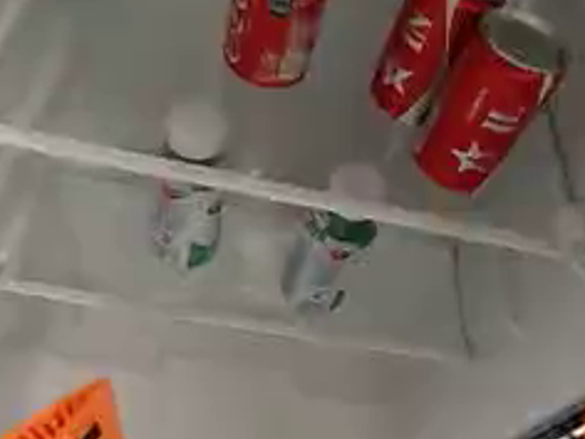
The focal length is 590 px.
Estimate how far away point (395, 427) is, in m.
0.667
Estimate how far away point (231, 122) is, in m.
0.441
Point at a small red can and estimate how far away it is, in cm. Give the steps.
Location: (509, 70)
Edge pixels: (436, 182), (538, 21)
Apparent size = √((538 - 436)² + (182 - 21)²) = 191 px
Real size ≈ 10.9 cm
Distance = focal length × real size / apparent size = 590 × 10.9 / 191 = 33.7 cm
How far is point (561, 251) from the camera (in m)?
0.395
